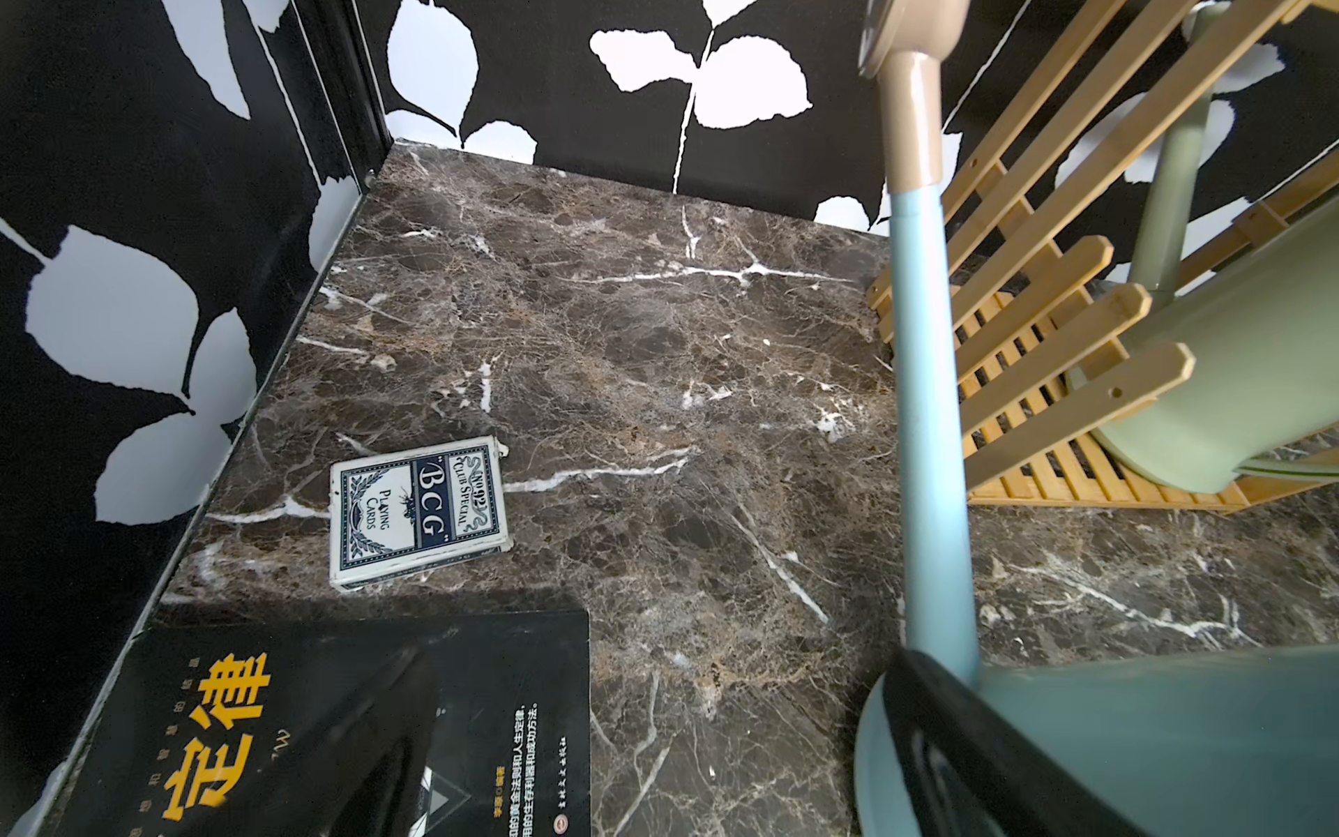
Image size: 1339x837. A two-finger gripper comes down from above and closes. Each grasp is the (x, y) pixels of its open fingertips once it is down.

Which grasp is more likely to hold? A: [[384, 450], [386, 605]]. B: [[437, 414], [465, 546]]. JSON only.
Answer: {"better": "A", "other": "finger_hits_object"}

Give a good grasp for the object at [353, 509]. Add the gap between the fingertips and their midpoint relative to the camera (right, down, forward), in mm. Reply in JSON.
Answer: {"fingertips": [[421, 444], [431, 592]], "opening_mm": 87, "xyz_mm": [-137, 59, 278]}

